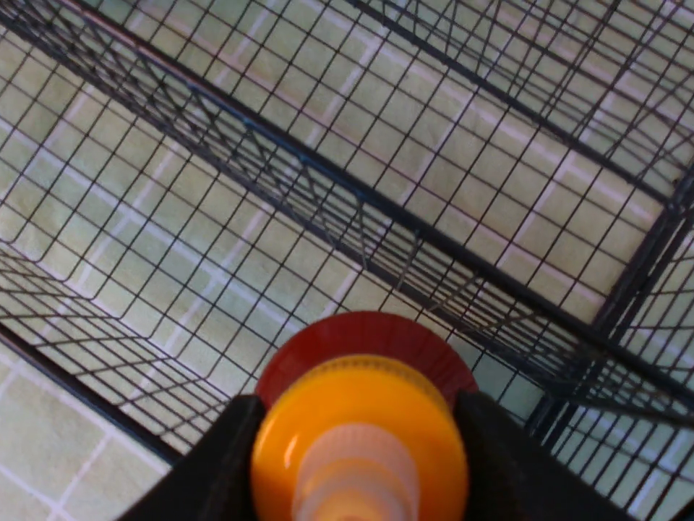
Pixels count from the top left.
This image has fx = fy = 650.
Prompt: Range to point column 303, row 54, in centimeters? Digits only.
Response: 31

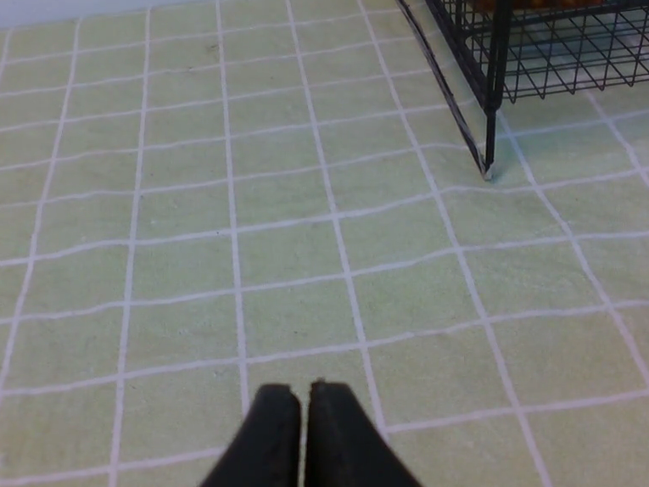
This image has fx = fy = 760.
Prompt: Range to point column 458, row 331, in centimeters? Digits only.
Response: 30

